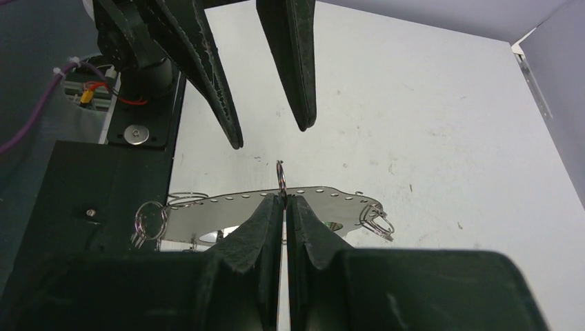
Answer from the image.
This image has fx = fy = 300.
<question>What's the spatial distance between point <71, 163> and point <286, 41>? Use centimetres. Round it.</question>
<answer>35 cm</answer>
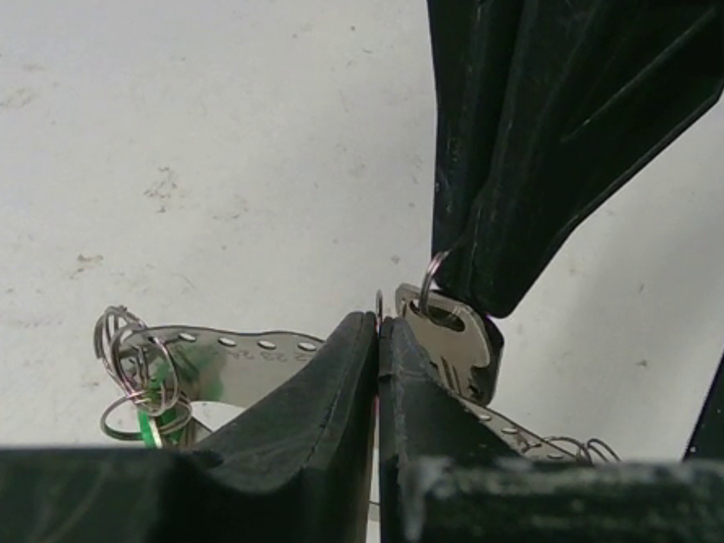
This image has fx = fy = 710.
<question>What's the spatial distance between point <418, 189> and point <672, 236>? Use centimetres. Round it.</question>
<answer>17 cm</answer>
